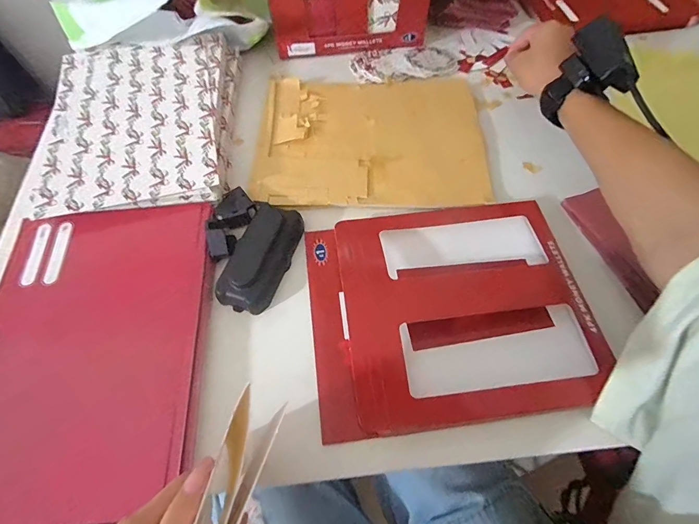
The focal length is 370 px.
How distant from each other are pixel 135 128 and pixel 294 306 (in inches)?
10.40

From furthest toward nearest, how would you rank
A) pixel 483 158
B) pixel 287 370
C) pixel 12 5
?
1. pixel 12 5
2. pixel 483 158
3. pixel 287 370

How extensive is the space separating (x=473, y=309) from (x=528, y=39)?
315 mm

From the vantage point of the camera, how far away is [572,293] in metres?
0.320

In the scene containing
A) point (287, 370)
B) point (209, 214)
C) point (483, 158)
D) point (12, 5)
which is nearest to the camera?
point (287, 370)

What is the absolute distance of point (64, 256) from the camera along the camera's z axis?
353mm

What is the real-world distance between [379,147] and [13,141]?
0.632 m

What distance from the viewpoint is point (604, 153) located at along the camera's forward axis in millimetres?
316

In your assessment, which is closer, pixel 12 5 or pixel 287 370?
pixel 287 370

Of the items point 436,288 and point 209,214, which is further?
point 209,214

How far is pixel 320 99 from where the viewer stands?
18.08 inches

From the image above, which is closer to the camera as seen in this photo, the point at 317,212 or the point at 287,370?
the point at 287,370

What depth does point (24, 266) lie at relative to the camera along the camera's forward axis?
1.123 ft

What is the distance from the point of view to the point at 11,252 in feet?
1.162

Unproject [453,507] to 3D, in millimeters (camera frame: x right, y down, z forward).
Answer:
(100, 236, 360)

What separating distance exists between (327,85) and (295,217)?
208 millimetres

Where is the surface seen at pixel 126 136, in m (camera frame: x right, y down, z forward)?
(-0.240, -0.135, 0.401)

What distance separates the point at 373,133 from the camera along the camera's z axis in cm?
42.9

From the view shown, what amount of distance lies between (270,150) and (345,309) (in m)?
0.213

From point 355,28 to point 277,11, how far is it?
0.333 ft

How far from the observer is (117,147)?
0.393 meters

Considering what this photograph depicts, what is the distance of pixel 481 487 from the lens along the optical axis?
372mm

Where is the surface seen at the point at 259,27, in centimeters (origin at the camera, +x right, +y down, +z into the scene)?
(-11.5, -29.9, 47.5)
